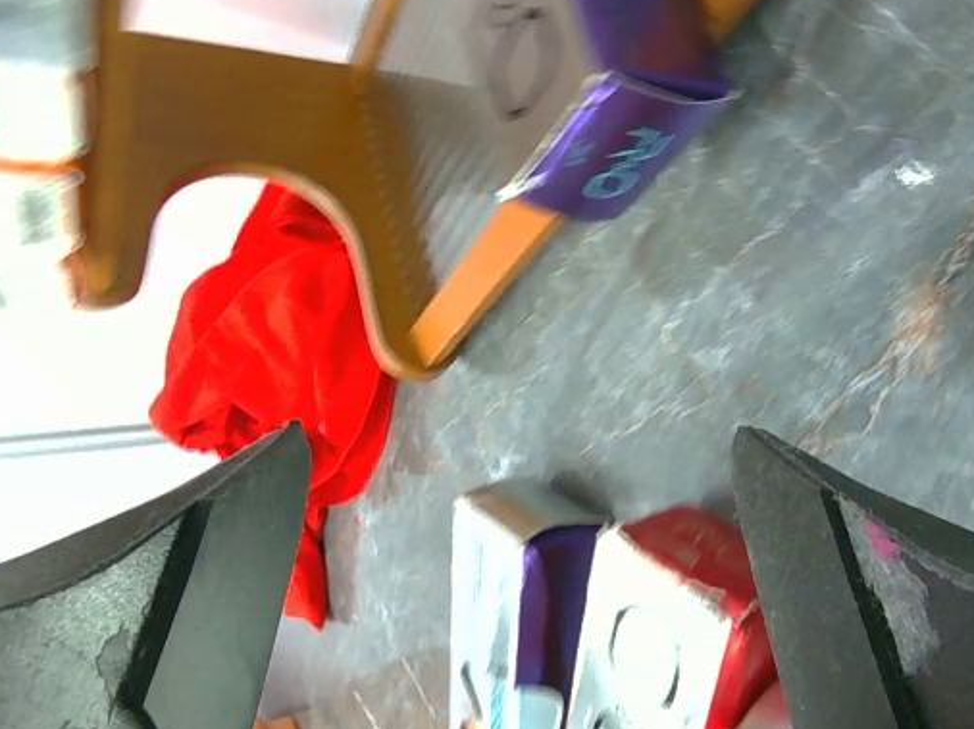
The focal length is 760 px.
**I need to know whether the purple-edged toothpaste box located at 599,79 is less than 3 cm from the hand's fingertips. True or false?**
false

